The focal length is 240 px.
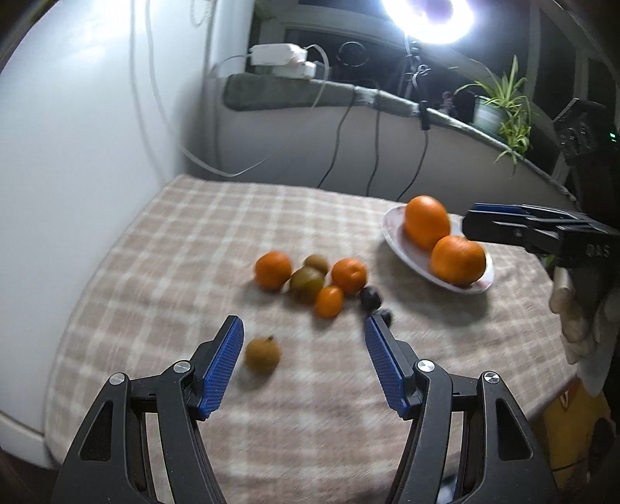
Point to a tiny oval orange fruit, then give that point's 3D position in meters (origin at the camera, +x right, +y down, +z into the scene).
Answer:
(328,302), at (0.020, 0.040, 0.211)

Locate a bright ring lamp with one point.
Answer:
(426,19)

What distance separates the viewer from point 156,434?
11.0 centimetres

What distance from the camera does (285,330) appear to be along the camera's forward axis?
0.656 feet

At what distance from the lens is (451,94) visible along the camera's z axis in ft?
2.829

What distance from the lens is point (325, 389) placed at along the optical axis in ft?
0.537

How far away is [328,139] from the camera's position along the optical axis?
0.479 meters

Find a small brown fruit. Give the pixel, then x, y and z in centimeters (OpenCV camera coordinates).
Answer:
(262,355), at (-3.0, 6.9, 15.7)

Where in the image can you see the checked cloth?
[155, 271]

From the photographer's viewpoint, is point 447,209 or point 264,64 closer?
point 264,64

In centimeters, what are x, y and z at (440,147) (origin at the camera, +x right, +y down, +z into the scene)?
(32.5, -26.5, 46.3)

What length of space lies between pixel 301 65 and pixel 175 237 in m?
0.402

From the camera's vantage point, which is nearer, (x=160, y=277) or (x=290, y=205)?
(x=160, y=277)

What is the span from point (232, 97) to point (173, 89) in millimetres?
149

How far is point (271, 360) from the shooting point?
15.9 centimetres

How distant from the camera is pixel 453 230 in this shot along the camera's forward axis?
0.333 meters

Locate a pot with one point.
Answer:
(500,112)

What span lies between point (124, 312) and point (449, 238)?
36.1 cm

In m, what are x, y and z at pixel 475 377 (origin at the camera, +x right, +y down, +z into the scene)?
(0.169, 0.119, 0.171)

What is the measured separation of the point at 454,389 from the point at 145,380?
0.367 ft

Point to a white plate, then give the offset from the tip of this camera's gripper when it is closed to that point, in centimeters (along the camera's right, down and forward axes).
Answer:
(391,229), offset (11.4, -7.2, 17.1)

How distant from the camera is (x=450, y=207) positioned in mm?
565

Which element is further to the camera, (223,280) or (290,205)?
(290,205)
